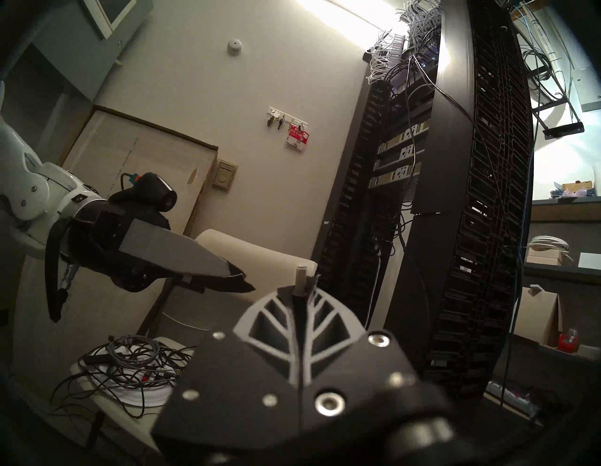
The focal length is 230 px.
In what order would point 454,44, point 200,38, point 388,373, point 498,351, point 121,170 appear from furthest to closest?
point 200,38 > point 121,170 > point 454,44 > point 498,351 > point 388,373

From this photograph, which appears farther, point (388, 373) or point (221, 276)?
point (221, 276)

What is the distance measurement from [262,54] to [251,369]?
1.415m

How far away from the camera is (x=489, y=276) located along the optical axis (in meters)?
0.460

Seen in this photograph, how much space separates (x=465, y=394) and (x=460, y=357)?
0.129 meters

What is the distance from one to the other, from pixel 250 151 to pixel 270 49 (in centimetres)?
57.8

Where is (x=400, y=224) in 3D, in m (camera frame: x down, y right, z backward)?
(-0.014, 0.552, -1.193)

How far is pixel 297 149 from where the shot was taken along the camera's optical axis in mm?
1160

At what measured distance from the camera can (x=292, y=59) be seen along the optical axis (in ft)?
3.767

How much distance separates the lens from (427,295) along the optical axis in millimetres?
445

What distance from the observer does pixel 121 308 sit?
76.3 cm

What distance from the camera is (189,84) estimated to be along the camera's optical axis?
1.007 metres

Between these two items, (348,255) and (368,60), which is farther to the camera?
(368,60)

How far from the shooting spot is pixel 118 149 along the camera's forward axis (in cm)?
84.4

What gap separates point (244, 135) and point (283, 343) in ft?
3.763

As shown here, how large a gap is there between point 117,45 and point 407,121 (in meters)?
1.326

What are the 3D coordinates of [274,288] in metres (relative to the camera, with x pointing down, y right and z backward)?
(0.212, -0.081, -0.785)

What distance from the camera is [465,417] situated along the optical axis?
1.132 feet

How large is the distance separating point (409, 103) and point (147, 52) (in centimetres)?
127.5

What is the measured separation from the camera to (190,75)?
1006 millimetres

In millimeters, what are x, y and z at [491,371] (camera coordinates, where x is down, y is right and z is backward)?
(380, 511, -476)

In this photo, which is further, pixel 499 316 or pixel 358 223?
pixel 358 223

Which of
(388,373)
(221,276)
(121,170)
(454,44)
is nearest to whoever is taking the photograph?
(388,373)
